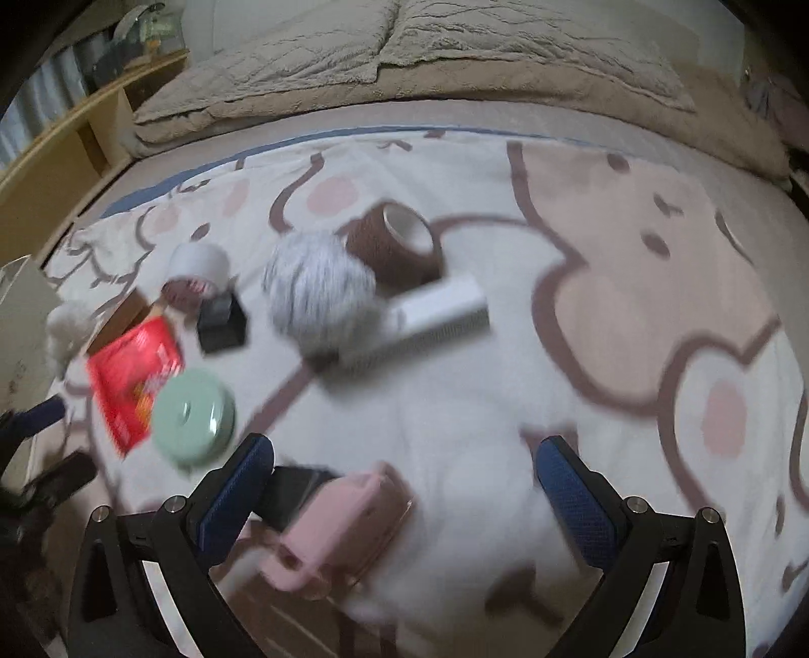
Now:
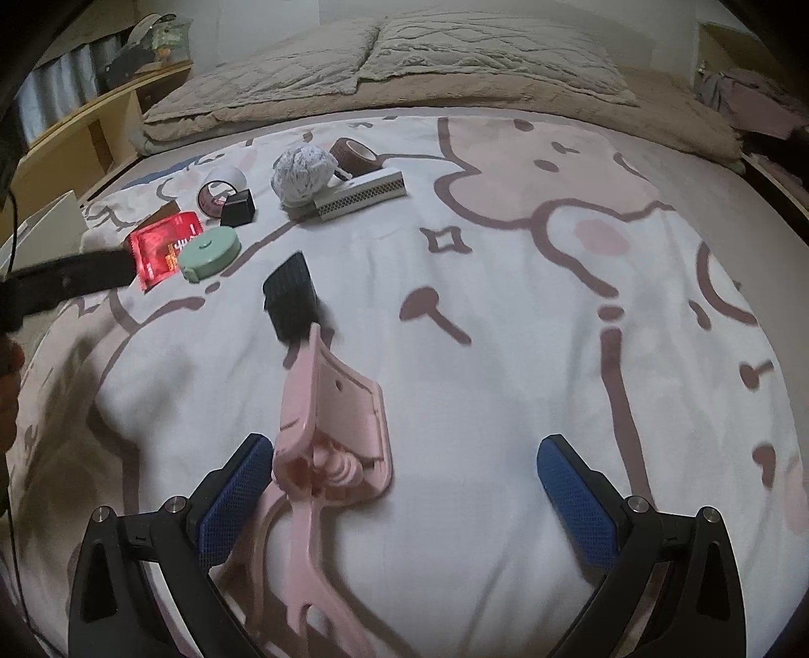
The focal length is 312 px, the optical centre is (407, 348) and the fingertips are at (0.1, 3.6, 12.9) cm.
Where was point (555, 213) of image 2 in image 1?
[688, 373]
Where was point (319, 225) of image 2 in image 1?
[352, 386]
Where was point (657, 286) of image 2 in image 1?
[757, 495]
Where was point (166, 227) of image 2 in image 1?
[128, 352]
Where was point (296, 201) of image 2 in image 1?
[311, 352]
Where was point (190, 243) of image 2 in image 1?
[163, 392]
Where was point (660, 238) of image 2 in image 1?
[772, 400]
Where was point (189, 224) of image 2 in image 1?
[158, 346]
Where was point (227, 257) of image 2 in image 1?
[218, 442]
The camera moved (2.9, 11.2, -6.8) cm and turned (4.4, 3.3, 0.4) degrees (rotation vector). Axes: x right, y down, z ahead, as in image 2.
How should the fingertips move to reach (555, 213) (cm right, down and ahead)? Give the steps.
Same point in image 1: (688, 373)
Lens distortion: too large to triangulate
Depth by eye ≈ 18.2 cm
Right of the camera ≈ 10.1 cm
Down from the camera ≈ -9.2 cm
Offset = (right, down, depth) − fingertips = (10.1, -9.2, 18.2) − (0.1, 3.6, 12.9) = (10.0, -12.8, 5.3) cm
Would the fingertips close on that exact spot? no
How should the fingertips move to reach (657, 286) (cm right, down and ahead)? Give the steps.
Same point in image 1: (757, 495)
Lens distortion: too large to triangulate
Depth by eye ≈ 13.6 cm
Right of the camera ≈ 14.5 cm
Down from the camera ≈ -3.6 cm
Offset = (right, down, depth) − fingertips = (14.5, -3.6, 13.6) − (0.1, 3.6, 12.9) = (14.4, -7.2, 0.7) cm
Would the fingertips close on that exact spot? no
